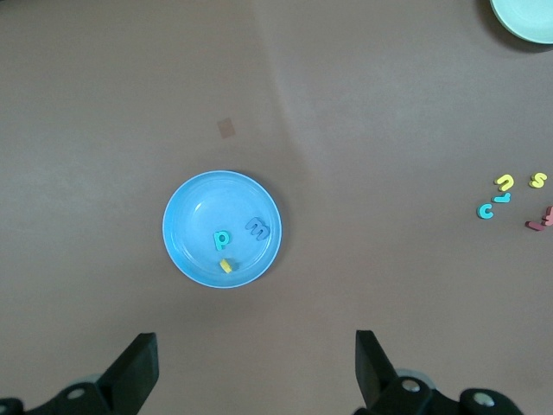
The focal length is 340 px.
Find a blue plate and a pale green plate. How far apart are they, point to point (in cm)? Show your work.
Blue plate: pixel (195, 215), depth ≈ 57.2 cm
Pale green plate: pixel (527, 18), depth ≈ 52.1 cm
Gap in the image plane ≈ 61.3 cm
Depth gap = 57.2 - 52.1 = 5.1 cm
Total distance = sqrt(gap in the image plane^2 + depth gap^2) = sqrt(61.3^2 + 5.1^2) = 61.5 cm
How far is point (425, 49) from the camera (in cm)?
53.5
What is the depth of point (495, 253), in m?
0.573
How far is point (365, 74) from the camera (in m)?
0.542
